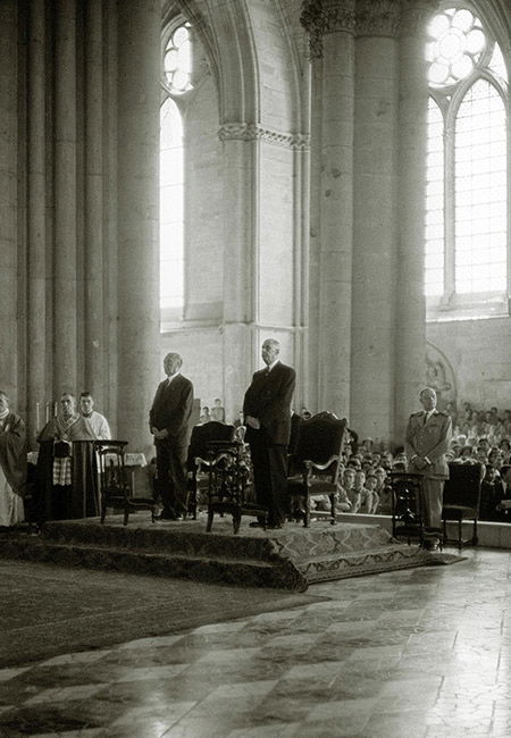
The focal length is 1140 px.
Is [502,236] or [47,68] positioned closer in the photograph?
[47,68]

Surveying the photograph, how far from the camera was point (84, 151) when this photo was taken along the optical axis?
14.6 meters

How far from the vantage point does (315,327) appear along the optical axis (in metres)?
16.8

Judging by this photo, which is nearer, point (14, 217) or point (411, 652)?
point (411, 652)

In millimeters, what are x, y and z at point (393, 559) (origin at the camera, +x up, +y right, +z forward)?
(-1722, 1249, 10336)

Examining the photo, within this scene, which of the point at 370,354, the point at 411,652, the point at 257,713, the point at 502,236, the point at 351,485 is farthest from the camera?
the point at 502,236

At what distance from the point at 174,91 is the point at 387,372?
13786 mm

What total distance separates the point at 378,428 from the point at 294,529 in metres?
6.35

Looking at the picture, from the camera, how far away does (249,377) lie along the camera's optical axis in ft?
81.4

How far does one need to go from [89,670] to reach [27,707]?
2.50 ft

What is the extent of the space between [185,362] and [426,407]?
1523cm

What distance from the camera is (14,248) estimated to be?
13.6 metres

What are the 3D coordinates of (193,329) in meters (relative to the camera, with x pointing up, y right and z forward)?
(0.91, -1.43, 26.47)

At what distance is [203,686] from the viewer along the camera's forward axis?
5.66 m

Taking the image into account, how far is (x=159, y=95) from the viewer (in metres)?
15.0

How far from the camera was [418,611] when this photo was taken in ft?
25.7

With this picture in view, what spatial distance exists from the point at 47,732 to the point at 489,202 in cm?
2069

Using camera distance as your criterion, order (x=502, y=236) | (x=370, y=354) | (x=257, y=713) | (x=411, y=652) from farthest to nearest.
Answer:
1. (x=502, y=236)
2. (x=370, y=354)
3. (x=411, y=652)
4. (x=257, y=713)

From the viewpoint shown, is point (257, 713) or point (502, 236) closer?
point (257, 713)

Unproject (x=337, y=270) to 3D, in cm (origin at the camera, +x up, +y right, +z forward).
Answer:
(140, 118, 1630)

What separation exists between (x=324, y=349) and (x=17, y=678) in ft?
36.0

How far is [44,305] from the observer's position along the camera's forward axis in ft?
45.9

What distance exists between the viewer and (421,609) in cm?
794
